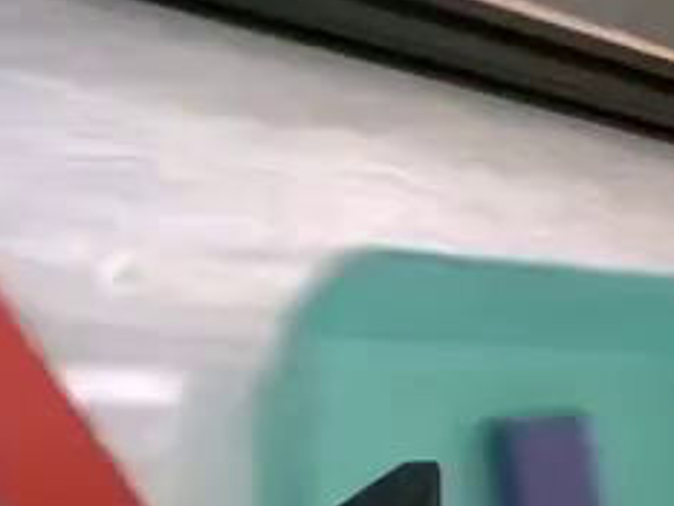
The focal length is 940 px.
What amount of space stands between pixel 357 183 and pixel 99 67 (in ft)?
0.239

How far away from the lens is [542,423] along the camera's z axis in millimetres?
252

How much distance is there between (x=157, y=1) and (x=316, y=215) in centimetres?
7.0

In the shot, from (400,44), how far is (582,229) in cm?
8.0

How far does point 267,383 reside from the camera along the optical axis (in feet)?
0.817

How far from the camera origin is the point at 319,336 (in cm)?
25.6

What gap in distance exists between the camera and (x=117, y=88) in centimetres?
25.9

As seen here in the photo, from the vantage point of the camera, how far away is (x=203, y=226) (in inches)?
10.07

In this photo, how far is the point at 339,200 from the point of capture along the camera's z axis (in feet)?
0.887

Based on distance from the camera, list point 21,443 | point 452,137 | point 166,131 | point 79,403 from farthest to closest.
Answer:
point 452,137 > point 166,131 > point 79,403 > point 21,443

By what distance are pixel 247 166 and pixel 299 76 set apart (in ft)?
0.105

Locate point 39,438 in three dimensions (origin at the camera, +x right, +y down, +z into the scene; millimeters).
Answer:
(-64, 41, 213)

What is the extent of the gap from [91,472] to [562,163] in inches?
6.70

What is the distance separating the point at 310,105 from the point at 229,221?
0.043 metres

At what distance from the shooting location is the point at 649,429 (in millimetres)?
281

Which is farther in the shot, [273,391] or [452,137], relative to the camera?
[452,137]

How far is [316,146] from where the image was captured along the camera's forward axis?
272 mm

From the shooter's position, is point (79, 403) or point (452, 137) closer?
point (79, 403)

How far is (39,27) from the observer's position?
257 millimetres

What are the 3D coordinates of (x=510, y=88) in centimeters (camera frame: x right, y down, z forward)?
(5.5, -5.2, 29.7)

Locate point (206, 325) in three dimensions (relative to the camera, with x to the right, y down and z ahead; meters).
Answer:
(-0.032, 0.019, 0.249)

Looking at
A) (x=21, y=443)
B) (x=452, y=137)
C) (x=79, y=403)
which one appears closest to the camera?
(x=21, y=443)

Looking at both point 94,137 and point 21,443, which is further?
point 94,137
